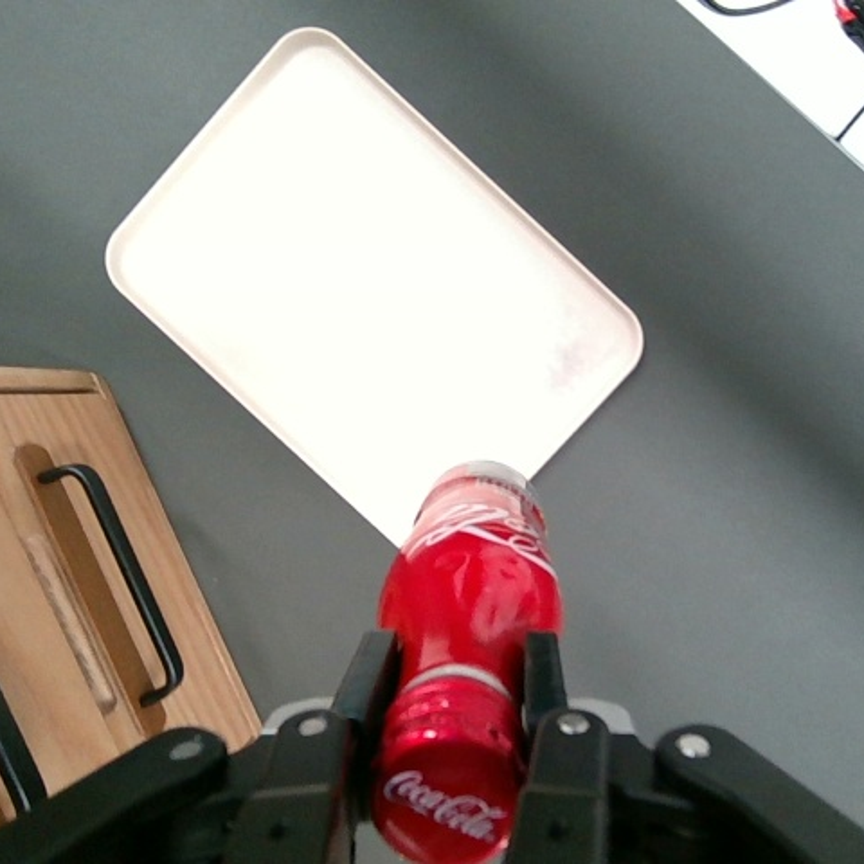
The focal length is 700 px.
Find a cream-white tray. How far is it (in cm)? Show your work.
Location: (324, 252)
Edges: (197, 135), (546, 460)
Size in the image = sqrt((546 - 197)^2 + (460 - 135)^2) = 477 px
True size ≈ 38.4 cm
Distance from the camera = focal length * true size / size in the image = 700 * 38.4 / 477 = 56.4 cm
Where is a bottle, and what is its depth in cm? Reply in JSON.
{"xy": [472, 584], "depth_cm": 15.6}
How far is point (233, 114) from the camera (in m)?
0.551
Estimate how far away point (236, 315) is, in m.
0.562
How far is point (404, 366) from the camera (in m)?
0.563
